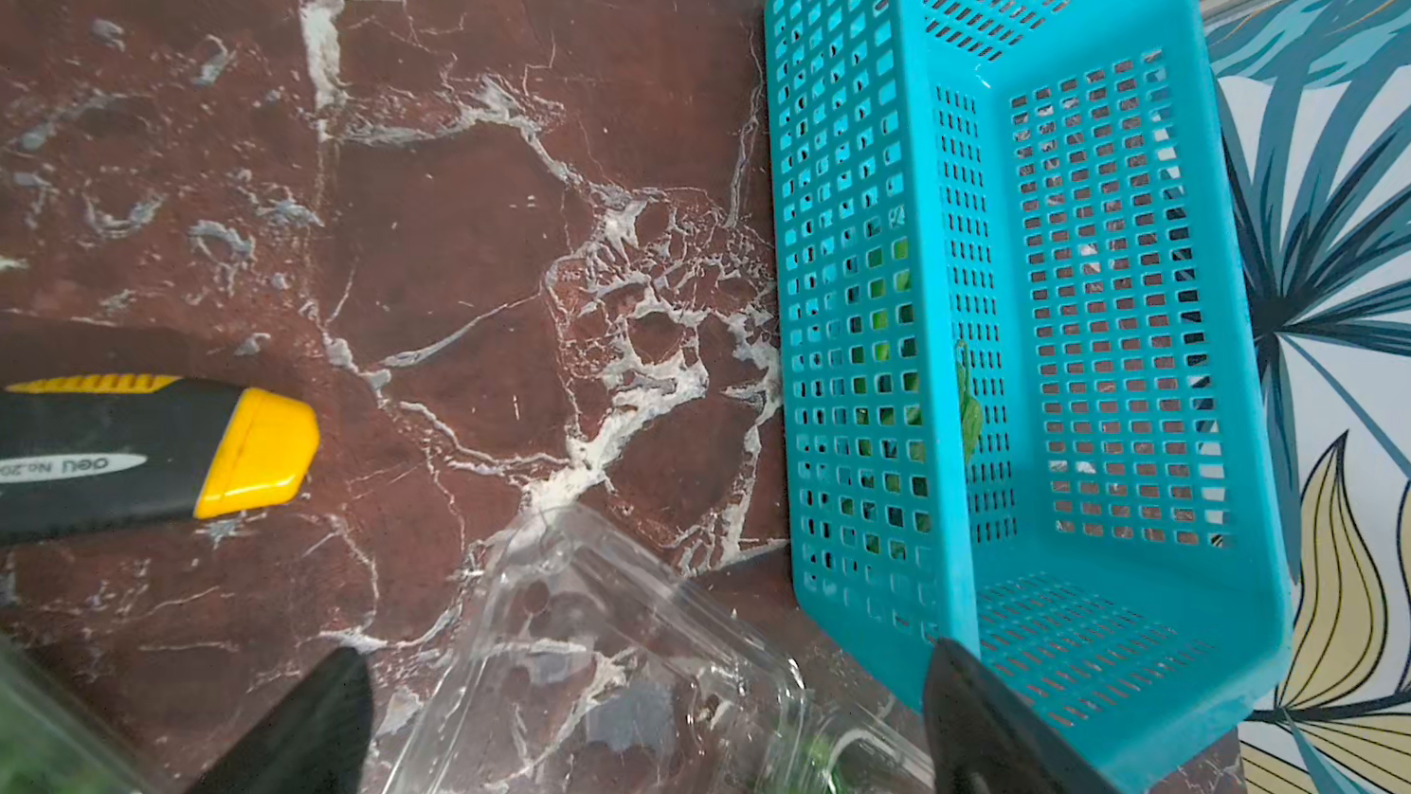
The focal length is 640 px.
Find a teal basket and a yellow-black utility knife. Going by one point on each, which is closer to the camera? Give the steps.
Teal basket: at (1003, 209), depth ≈ 40.7 cm
Yellow-black utility knife: at (49, 459), depth ≈ 15.0 cm
Comparison: 15.0 < 40.7
Closer: yellow-black utility knife
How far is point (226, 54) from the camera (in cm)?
19.9
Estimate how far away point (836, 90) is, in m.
0.26
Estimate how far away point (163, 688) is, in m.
0.17
